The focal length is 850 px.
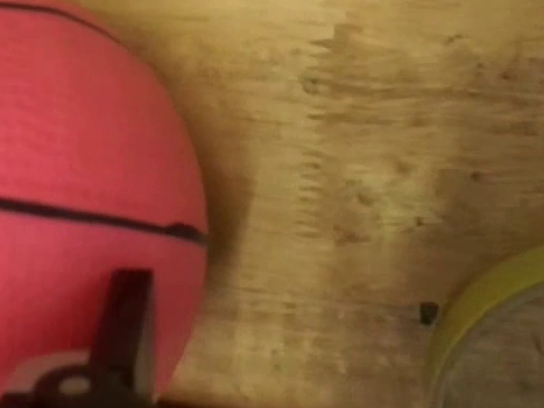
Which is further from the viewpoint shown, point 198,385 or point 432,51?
point 198,385

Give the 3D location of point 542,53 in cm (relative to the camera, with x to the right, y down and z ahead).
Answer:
(6.2, -3.5, 20.1)

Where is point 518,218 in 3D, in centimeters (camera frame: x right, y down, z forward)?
(6.0, 0.3, 21.3)

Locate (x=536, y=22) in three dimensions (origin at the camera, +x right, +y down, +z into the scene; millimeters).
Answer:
(61, -42, 200)

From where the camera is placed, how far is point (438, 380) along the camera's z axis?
0.696 feet

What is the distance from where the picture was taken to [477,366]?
0.23m

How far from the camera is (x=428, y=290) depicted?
8.74 inches

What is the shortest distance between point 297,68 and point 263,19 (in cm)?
1.5

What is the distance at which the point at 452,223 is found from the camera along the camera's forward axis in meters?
0.22

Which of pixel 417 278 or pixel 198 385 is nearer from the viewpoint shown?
pixel 417 278

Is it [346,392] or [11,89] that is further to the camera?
[346,392]

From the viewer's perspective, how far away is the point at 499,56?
203mm

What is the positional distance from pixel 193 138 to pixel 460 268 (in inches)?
2.99

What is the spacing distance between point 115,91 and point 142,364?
0.197 feet

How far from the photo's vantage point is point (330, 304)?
228 mm

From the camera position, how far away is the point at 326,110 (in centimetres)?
21.5

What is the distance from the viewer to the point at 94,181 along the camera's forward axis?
0.16 metres

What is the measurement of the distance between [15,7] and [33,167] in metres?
0.04

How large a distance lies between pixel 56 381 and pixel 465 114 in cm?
12.9

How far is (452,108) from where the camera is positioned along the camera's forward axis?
209 mm

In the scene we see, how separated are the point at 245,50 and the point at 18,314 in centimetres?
9.6

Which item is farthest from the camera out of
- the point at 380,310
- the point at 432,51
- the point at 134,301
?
the point at 380,310

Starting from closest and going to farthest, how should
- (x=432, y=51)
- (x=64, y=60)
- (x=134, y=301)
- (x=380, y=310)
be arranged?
(x=134, y=301), (x=64, y=60), (x=432, y=51), (x=380, y=310)
